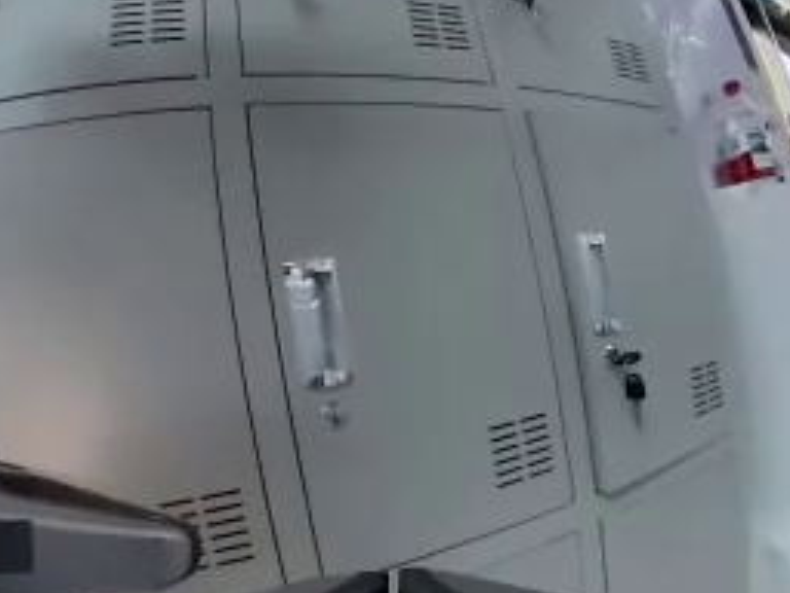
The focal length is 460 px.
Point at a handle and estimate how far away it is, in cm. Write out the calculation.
Position in the image: (307, 279)
Endpoints: (307, 260), (329, 391)
Apparent size = √((329 - 307)² + (391 - 260)²) = 133 px
Physical size ≈ 10.8 cm
Distance from the camera = focal length · physical size / apparent size = 460 · 10.8 / 133 = 37.4 cm
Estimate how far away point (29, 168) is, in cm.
29.7
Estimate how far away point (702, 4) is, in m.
0.754
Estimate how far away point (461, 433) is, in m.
0.410
